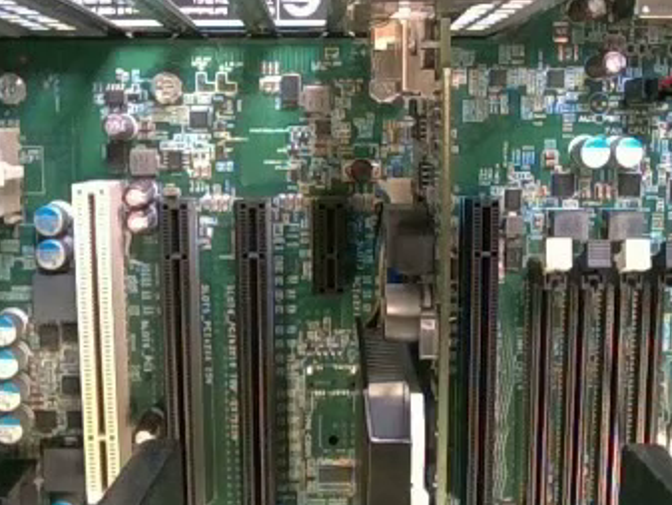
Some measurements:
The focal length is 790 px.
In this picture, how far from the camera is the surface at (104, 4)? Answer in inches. 7in
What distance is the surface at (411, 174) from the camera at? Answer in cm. 21cm
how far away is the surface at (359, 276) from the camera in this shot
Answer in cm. 22cm
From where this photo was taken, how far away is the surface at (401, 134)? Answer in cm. 21cm
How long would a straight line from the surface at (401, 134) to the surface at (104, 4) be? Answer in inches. 3in
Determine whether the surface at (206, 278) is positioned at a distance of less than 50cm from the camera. yes
